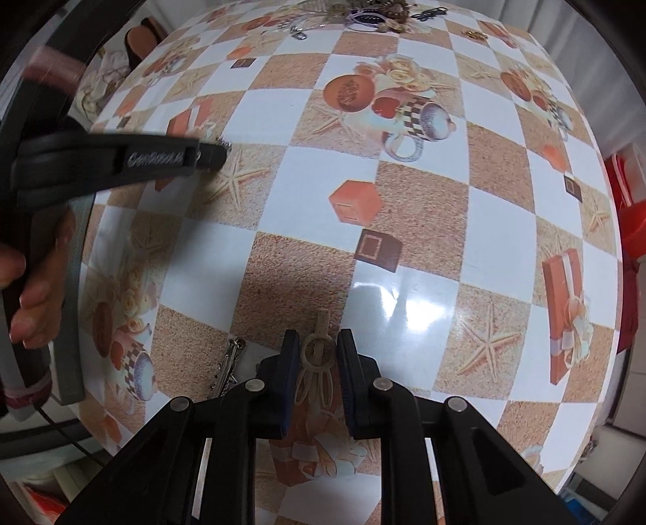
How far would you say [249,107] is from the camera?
0.17 metres

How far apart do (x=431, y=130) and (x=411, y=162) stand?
0.04 m

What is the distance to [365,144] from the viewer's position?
0.496 ft

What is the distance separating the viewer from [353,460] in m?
0.12

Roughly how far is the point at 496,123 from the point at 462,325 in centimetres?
17.3

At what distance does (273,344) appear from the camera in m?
0.14

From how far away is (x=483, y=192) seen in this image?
0.442 feet

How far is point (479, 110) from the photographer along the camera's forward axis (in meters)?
0.14

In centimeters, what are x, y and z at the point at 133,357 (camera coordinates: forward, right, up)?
(15.4, -14.9, -6.7)

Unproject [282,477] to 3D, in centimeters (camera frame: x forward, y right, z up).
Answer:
(12.6, -2.3, -13.7)

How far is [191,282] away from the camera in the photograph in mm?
154

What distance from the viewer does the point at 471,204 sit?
13.5 centimetres

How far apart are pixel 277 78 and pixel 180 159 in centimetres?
16.7

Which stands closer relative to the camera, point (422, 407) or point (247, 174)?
point (422, 407)

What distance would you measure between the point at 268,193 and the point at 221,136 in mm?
78

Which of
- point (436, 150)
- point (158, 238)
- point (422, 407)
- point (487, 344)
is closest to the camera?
point (422, 407)
